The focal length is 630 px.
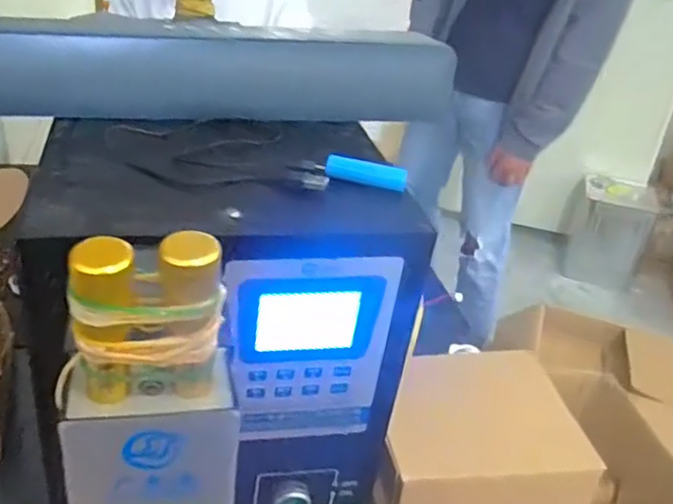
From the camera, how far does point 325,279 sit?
1.241ft

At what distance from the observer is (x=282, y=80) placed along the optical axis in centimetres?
47.2

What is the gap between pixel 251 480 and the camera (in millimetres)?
467

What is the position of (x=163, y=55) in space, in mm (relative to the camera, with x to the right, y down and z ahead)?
(-126, -144, 437)

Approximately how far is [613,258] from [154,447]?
214.0 cm

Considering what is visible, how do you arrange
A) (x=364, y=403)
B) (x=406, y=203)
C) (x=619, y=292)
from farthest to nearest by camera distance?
(x=619, y=292) > (x=364, y=403) > (x=406, y=203)

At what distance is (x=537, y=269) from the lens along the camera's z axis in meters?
2.58

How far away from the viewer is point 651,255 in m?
2.36

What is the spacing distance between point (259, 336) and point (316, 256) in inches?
2.52

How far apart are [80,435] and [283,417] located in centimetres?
20.9

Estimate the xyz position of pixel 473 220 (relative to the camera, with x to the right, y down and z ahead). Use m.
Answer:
(0.333, -0.083, 1.616)

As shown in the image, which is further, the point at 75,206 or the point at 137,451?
the point at 75,206

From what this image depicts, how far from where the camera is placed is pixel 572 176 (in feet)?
7.70

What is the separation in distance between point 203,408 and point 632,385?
158.0cm

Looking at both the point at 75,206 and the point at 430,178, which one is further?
the point at 430,178

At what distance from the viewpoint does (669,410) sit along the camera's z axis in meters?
1.58

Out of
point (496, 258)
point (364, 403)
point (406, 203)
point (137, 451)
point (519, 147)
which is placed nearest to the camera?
point (137, 451)

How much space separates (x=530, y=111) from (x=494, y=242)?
0.34 m

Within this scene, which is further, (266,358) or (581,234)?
(581,234)

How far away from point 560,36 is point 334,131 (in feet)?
3.46

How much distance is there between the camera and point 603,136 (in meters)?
2.26

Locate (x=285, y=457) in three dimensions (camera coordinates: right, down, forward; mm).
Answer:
(-38, 147, 463)

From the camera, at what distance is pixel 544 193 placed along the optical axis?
7.940 ft
